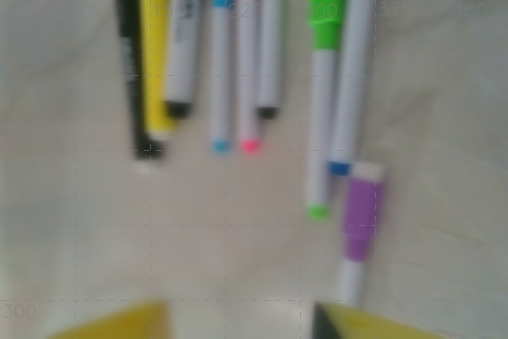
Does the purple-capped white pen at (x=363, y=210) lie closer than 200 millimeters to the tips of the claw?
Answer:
yep
